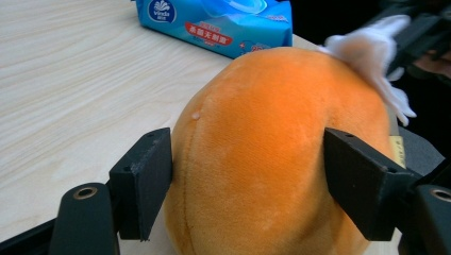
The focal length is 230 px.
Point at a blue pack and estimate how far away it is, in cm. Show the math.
Location: (235, 28)
Edge pixels: (152, 29), (291, 29)
Span in the image = 291 - 152 = 139 px
Actual span ≈ 17.5 cm
Depth = focal length * actual span / span in the image = 230 * 17.5 / 139 = 29.0 cm
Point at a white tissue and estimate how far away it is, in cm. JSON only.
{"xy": [364, 48], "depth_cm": 10.9}
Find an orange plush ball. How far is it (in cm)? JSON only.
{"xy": [251, 204], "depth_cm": 7.9}
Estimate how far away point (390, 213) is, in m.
0.064
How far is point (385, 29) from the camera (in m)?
0.113
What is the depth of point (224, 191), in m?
0.081
